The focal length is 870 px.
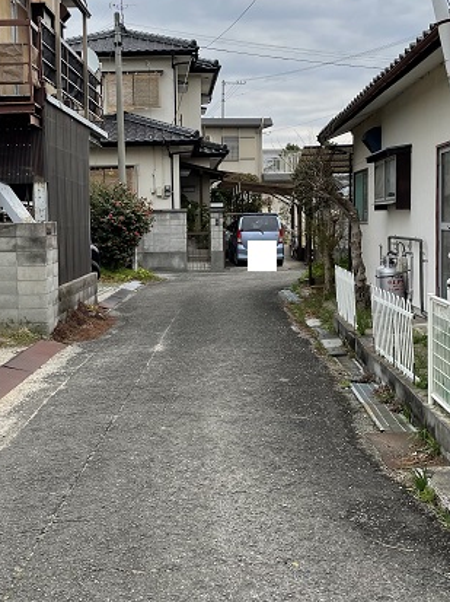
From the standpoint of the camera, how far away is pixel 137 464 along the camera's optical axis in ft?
19.8

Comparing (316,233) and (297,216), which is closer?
(316,233)

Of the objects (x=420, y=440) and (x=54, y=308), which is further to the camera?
(x=54, y=308)

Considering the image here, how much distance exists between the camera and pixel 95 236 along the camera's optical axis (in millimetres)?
22449

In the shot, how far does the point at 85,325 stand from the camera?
1301 centimetres

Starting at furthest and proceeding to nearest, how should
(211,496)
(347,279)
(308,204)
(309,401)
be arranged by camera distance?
(308,204) > (347,279) > (309,401) > (211,496)

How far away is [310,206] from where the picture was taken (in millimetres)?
15644

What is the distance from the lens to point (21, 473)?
5.88 meters

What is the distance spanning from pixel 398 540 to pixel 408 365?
322 centimetres

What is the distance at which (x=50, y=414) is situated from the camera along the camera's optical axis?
762cm

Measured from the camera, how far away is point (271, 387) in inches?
344

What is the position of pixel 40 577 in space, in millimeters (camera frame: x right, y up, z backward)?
(-880, -1313, -4161)

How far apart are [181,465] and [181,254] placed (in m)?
20.5

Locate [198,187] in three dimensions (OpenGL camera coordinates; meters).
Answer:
(-0.98, 4.25, -32.48)

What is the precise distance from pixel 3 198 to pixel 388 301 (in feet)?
19.8

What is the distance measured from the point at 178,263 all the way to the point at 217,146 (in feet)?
17.2

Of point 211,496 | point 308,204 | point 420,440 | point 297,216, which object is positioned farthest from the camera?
point 297,216

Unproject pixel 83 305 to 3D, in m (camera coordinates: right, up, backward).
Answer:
(-2.35, -0.07, -14.41)

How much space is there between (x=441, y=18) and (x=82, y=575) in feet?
13.0

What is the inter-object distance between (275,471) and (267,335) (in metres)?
6.37

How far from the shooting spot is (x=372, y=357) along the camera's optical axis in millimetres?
9128

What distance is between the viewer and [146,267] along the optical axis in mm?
26070

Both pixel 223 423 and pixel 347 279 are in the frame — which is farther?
pixel 347 279
